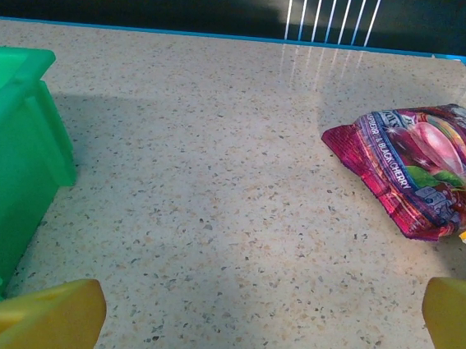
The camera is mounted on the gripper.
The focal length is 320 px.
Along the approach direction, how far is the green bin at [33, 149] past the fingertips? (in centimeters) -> 9.4 cm ahead.
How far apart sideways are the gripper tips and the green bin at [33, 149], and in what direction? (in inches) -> Something like 4.9 in to the left.
